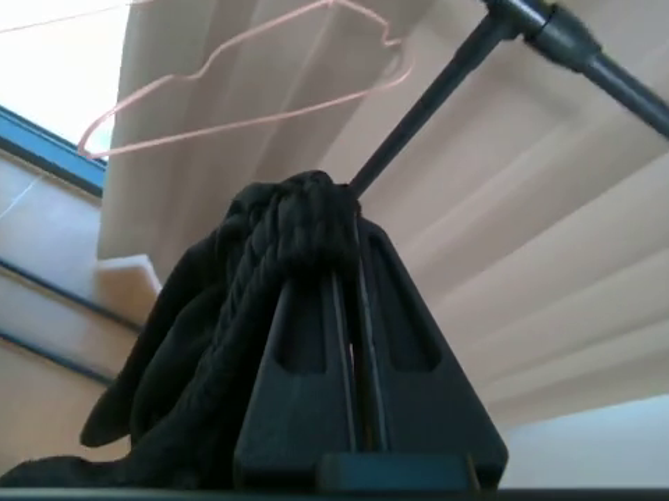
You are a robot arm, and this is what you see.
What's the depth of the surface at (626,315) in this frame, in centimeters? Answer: About 95.0cm.
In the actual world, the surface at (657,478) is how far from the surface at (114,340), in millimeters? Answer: About 1364mm.
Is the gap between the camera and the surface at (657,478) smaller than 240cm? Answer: Yes.
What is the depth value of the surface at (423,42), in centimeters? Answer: About 60.8cm.
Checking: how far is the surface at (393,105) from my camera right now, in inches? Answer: About 27.5in.
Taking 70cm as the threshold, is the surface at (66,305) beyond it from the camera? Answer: Yes.
